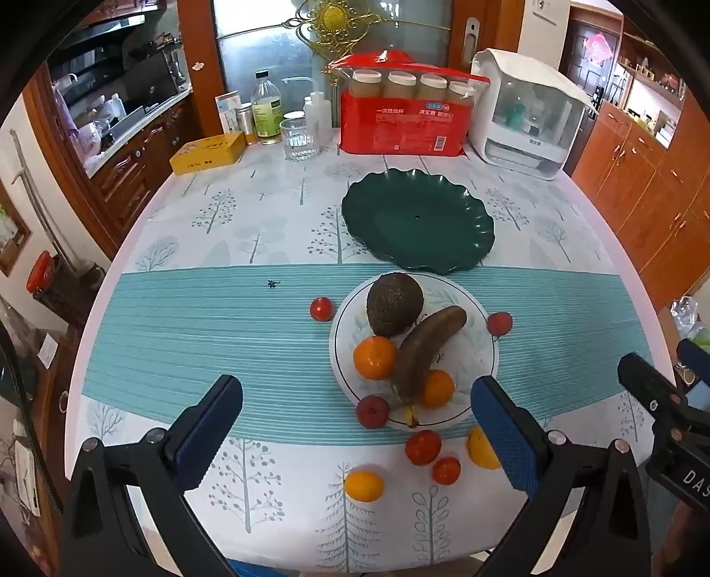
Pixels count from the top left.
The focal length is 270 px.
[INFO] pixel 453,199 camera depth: 437 mm
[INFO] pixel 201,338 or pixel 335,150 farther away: pixel 335,150
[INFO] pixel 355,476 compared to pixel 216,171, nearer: pixel 355,476
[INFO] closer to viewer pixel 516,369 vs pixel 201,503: pixel 201,503
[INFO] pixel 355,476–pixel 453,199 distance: 442 mm
